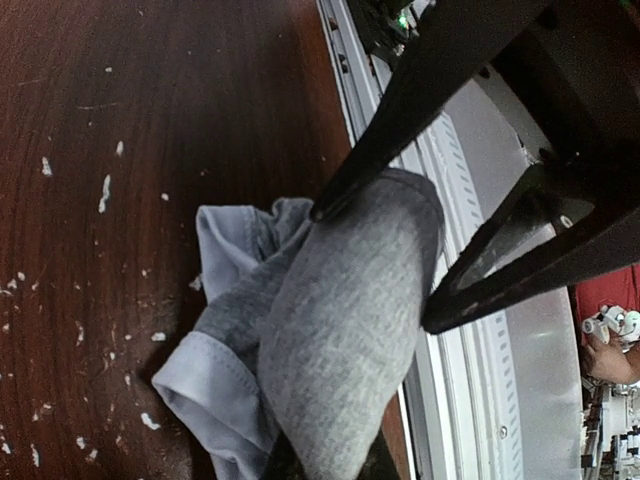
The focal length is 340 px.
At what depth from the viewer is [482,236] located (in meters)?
0.11

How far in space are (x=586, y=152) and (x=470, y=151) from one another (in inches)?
9.52

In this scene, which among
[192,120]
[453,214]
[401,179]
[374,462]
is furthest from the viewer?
[453,214]

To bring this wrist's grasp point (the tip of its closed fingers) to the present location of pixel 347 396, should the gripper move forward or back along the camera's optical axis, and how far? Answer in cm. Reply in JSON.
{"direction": "back", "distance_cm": 2.7}

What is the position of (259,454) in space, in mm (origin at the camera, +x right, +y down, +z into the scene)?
(-16, 47, 66)

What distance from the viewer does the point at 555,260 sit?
7.1 cm

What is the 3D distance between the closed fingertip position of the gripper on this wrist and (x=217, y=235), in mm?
68

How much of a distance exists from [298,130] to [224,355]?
0.359 ft

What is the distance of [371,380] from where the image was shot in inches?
2.80

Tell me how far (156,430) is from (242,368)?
33mm

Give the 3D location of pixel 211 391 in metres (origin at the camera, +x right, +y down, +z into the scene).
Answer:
(-0.031, 0.037, 0.078)

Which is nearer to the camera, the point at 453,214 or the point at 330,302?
the point at 330,302

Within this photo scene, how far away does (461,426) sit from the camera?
177mm

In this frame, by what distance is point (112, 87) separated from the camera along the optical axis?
0.09 meters

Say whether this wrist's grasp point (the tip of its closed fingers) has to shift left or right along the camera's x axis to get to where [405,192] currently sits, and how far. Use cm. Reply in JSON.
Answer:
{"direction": "right", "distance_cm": 1.9}

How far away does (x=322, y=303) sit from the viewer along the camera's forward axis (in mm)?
75

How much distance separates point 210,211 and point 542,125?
0.11m

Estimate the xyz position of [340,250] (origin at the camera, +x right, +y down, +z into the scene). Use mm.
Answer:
(3, 0, 80)

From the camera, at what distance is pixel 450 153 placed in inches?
10.57

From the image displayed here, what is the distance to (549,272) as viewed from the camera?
72mm

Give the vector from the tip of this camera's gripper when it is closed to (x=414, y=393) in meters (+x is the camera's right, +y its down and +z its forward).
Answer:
(0.045, 0.026, 0.074)

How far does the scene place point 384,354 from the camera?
0.07m

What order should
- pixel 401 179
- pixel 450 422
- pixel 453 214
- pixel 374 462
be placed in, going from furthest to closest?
1. pixel 453 214
2. pixel 450 422
3. pixel 401 179
4. pixel 374 462

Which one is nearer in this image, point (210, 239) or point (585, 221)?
point (585, 221)

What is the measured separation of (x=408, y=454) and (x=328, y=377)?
0.088 feet

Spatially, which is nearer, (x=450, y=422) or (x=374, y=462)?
(x=374, y=462)
